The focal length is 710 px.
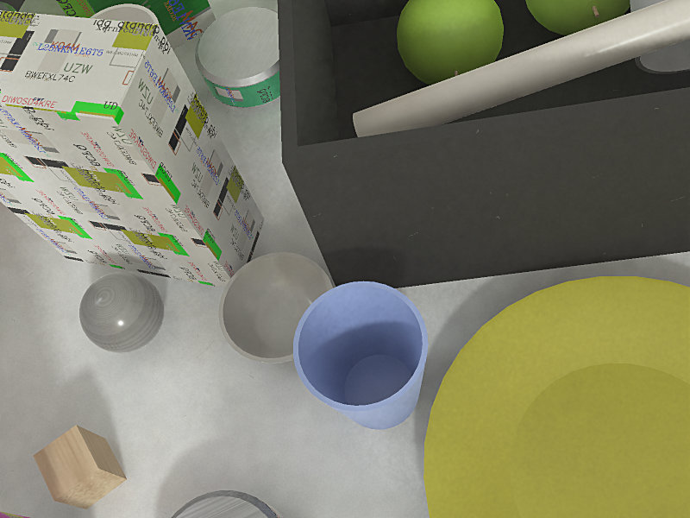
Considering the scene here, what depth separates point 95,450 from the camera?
45.5 cm

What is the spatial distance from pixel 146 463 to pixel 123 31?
0.909 ft

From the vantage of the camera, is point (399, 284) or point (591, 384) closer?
point (591, 384)

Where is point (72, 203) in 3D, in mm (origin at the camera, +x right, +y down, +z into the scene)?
(-173, -35, 451)

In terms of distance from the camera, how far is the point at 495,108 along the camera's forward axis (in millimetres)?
553

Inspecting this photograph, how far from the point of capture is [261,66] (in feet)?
1.863

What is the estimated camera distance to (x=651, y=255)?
18.98 inches

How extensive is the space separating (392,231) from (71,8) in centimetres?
42.7

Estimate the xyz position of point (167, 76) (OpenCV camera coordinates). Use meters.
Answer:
(-0.094, -0.097, 0.380)

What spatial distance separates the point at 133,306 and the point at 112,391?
72 mm

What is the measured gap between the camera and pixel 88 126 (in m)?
0.353

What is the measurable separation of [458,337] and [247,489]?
0.170m

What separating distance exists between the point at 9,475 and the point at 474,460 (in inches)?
12.38

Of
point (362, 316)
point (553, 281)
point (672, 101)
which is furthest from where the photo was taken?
point (553, 281)

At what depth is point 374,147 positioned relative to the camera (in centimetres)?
35.2

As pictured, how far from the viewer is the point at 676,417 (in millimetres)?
431

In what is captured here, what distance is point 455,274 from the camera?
0.488 meters

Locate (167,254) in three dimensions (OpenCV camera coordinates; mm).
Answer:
(-122, -3, 490)

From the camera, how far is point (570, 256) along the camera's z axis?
1.559 ft

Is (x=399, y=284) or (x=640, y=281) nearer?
(x=640, y=281)

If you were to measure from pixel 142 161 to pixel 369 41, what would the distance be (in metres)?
0.296

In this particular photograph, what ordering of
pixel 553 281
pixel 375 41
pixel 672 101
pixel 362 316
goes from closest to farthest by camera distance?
pixel 672 101
pixel 362 316
pixel 553 281
pixel 375 41

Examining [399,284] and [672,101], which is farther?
[399,284]
